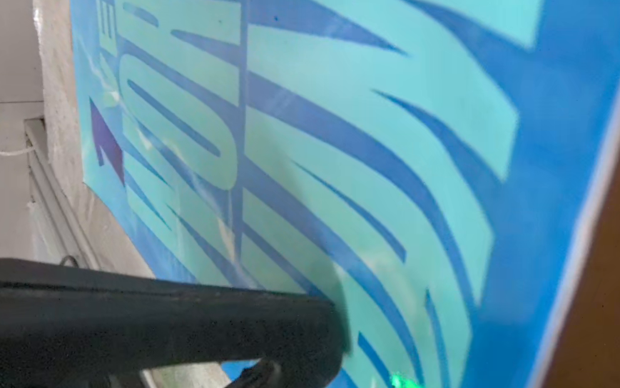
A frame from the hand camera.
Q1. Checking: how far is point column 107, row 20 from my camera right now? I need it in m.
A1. 0.224 meters.

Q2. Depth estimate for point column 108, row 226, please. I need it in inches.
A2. 12.1 inches.

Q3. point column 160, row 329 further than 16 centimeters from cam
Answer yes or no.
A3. No.

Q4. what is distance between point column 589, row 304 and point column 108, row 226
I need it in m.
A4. 0.287 meters.

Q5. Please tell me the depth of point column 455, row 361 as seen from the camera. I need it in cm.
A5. 8.6 centimeters.

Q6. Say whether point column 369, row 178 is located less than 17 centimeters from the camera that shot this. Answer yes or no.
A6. Yes.

